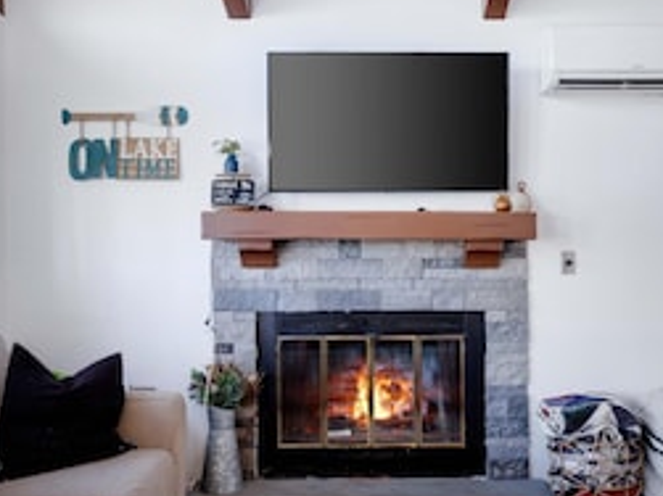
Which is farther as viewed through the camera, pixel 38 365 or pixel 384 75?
pixel 384 75

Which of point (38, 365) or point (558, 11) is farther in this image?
point (558, 11)

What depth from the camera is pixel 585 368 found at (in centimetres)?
345

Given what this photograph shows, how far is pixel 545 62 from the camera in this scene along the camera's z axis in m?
3.41

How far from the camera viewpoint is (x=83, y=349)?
362cm

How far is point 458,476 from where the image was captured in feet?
11.4

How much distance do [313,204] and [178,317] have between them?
2.74 feet

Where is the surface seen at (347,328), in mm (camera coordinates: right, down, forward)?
(88, 385, 3550)

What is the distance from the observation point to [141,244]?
3.61m

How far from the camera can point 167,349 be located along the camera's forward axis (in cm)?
360

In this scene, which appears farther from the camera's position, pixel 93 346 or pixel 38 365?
pixel 93 346

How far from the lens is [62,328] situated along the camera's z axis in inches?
143

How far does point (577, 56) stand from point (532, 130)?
39 cm

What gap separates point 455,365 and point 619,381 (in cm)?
78

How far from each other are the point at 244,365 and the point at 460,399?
104 cm

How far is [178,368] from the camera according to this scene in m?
3.59

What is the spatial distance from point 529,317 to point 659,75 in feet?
4.11

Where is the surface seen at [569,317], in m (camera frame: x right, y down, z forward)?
(1.14, 0.33, 3.46)

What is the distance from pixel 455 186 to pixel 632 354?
3.82ft

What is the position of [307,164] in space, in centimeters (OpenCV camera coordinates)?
(-10, -39, 350)

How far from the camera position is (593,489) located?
3.01 meters
